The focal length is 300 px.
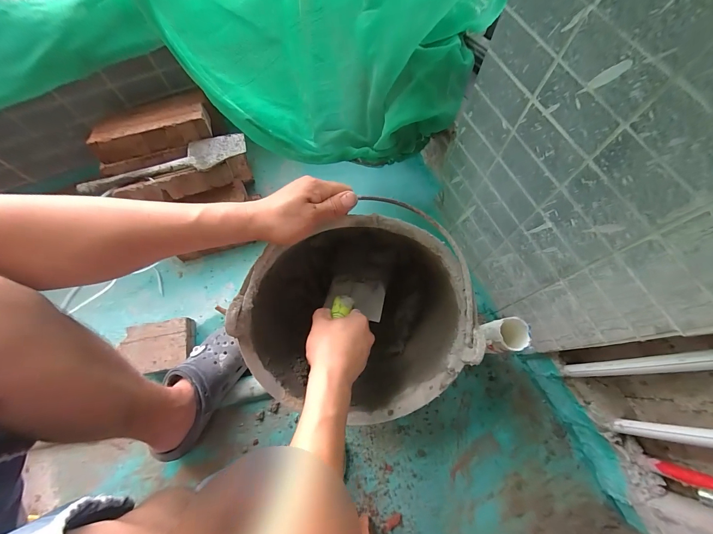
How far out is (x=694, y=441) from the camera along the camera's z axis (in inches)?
14.74

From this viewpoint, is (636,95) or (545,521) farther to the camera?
(545,521)

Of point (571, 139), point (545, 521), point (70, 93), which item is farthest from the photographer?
point (70, 93)

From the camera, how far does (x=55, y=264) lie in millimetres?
274

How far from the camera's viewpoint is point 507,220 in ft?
1.647

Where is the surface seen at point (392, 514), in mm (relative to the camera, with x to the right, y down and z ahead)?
(65, 448, 552)

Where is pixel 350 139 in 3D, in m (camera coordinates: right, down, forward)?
(-0.013, -0.266, 0.634)

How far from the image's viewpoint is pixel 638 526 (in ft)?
1.684

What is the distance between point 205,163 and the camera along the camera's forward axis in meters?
0.621

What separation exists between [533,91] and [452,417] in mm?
567

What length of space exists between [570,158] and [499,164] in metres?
0.121

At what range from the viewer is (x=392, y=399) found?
0.467 metres

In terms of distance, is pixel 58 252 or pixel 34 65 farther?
pixel 34 65

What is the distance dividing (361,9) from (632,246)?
62.3cm

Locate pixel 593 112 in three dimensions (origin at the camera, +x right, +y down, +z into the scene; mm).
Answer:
(243, -158, 312)

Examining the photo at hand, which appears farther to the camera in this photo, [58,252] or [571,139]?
[571,139]

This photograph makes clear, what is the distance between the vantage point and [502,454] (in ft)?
1.931

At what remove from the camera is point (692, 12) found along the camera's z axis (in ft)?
0.726

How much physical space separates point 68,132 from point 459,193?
0.850 meters

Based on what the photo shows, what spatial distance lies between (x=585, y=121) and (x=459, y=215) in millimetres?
321

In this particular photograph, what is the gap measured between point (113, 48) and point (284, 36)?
413 mm

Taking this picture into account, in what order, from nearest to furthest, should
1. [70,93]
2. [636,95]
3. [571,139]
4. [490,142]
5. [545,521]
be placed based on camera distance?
[636,95] < [571,139] < [490,142] < [545,521] < [70,93]

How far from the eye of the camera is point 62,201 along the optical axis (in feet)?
0.927
